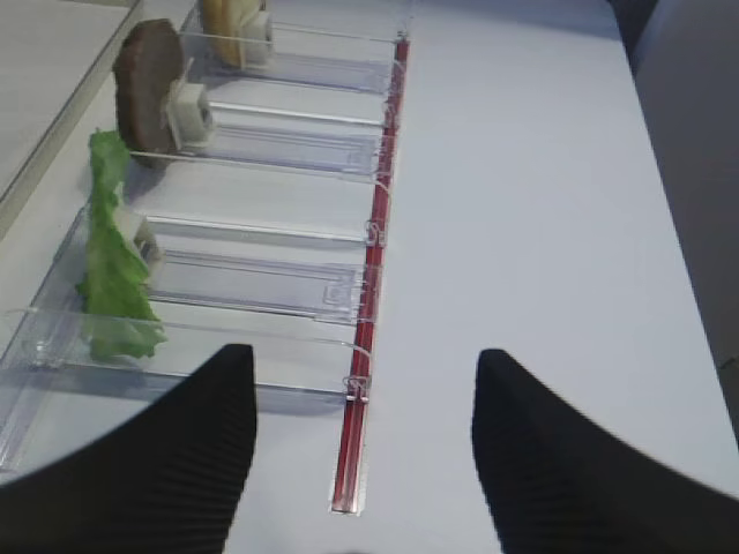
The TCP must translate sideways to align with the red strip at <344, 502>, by 1.2 centimetres left.
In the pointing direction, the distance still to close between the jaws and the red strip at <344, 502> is 10.4 centimetres.
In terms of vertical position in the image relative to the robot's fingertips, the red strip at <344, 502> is further down.
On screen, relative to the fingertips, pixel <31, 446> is lower.
